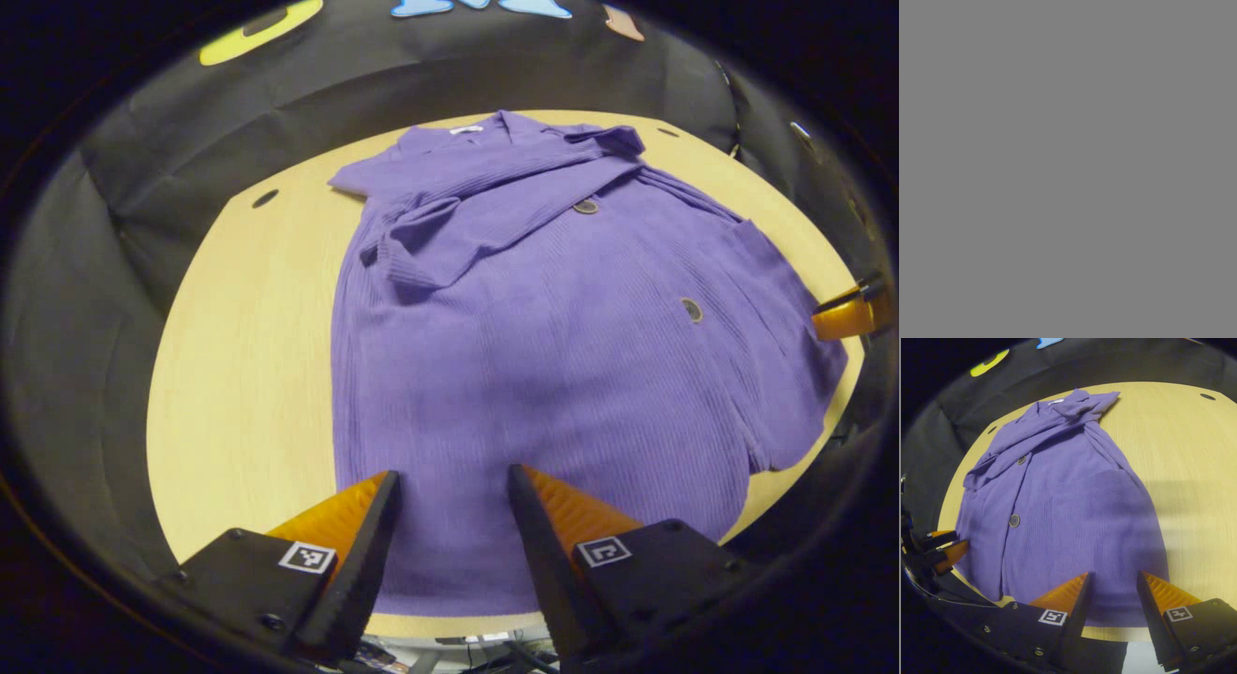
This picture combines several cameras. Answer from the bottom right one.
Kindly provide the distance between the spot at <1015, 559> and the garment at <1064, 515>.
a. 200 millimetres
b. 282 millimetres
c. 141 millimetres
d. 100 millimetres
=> d
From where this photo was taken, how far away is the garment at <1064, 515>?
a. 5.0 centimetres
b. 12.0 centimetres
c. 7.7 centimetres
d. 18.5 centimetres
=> d
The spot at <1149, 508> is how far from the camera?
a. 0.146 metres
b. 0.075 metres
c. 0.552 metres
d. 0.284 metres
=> a
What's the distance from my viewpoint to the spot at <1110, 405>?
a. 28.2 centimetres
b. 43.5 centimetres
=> a
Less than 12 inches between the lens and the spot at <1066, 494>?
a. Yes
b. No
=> a
